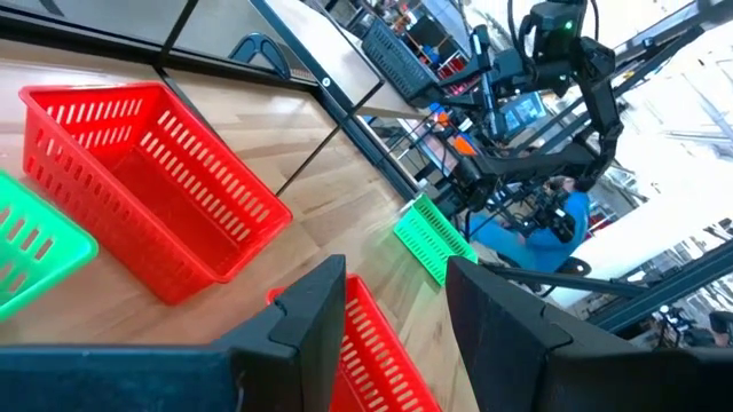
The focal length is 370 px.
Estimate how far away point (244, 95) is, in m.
0.535
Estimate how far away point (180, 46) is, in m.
0.445
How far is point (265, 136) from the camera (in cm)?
49.7
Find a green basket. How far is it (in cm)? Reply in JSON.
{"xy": [426, 232], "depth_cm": 60.0}
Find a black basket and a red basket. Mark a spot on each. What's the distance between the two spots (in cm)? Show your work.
Black basket: pixel (403, 69), depth ~ 59.9 cm
Red basket: pixel (131, 165), depth ~ 29.3 cm
Offset across the image ~ 31.2 cm
Depth offset = 59.9 - 29.3 = 30.6 cm
Straight-line distance = sqrt(offset across the image**2 + depth offset**2) = sqrt(31.2**2 + 30.6**2) = 43.7 cm
